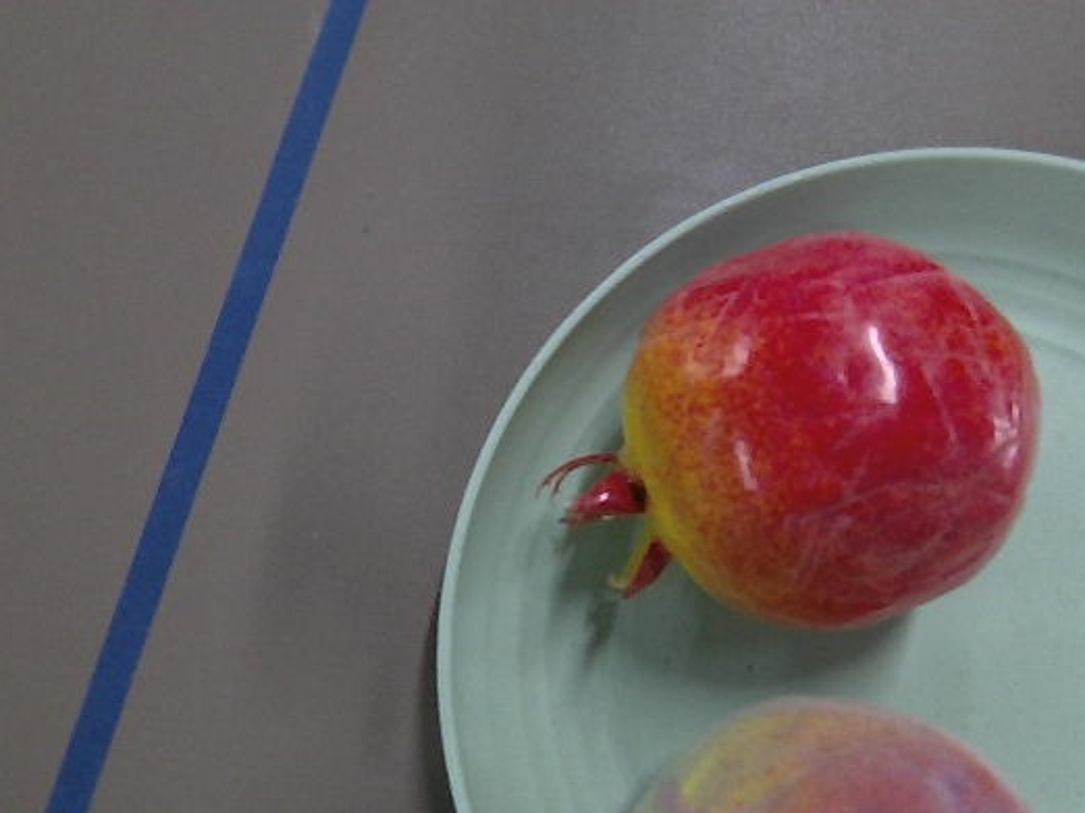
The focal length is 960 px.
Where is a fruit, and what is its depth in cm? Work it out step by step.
Location: (832, 400)
Endpoints: (641, 336), (986, 561)
Size in the image = sqrt((986 - 641)^2 + (561 - 336)^2) = 412 px
Real size ≈ 7.6 cm
Depth = focal length * real size / size in the image = 960 * 7.6 / 412 = 17.7 cm
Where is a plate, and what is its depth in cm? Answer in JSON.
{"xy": [574, 687], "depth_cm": 22.0}
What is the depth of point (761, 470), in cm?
16.5
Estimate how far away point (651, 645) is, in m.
0.223
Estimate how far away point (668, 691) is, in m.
0.221
